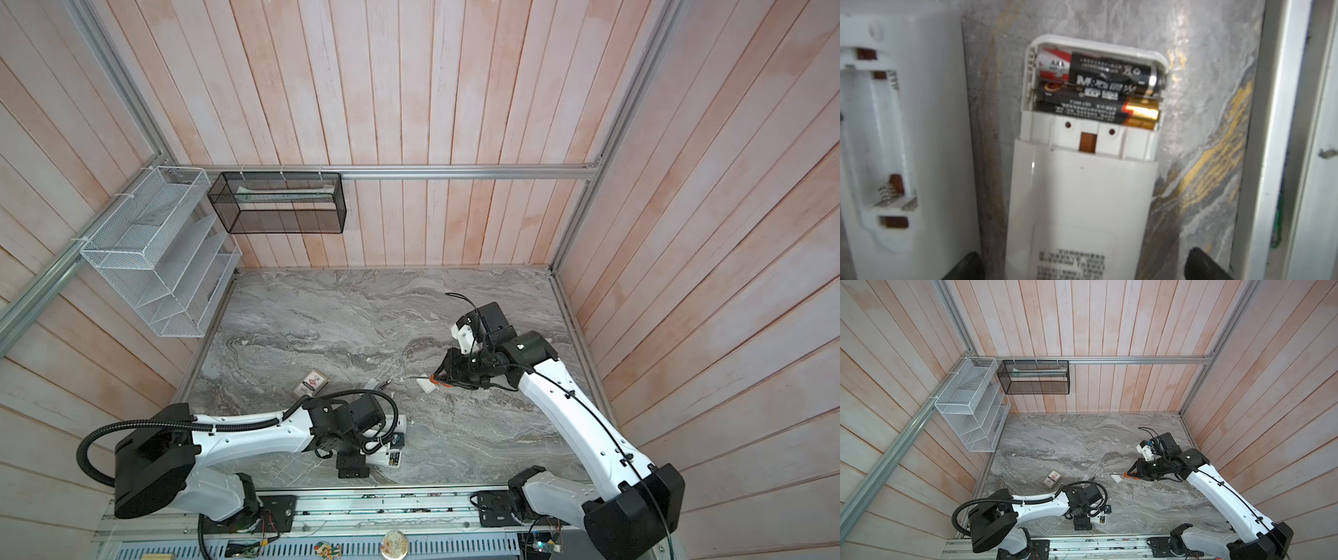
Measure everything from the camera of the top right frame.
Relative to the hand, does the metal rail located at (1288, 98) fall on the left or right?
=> right
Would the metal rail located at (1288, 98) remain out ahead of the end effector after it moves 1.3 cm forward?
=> yes
